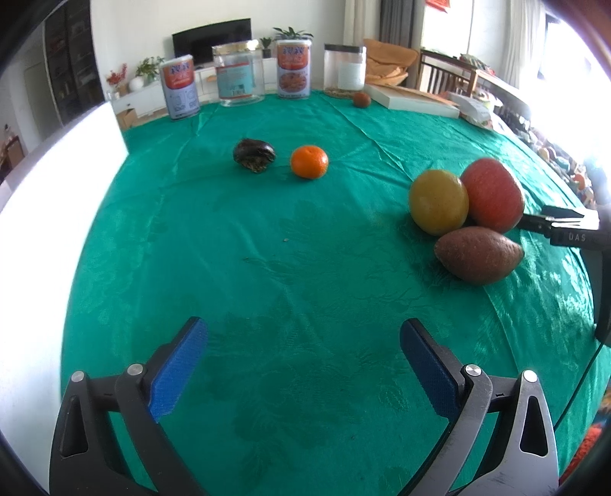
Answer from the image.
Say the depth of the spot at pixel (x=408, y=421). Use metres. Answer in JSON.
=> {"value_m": 0.089}
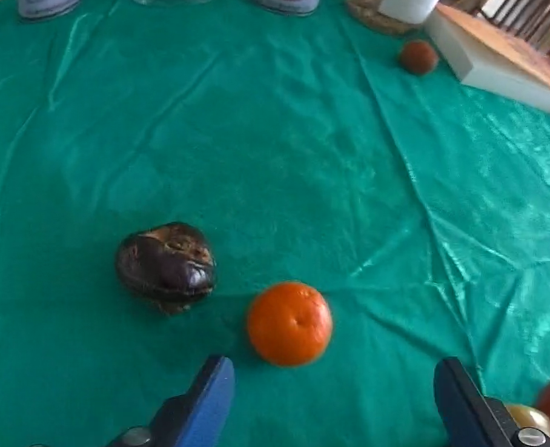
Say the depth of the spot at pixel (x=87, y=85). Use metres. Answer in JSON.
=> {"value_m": 0.202}
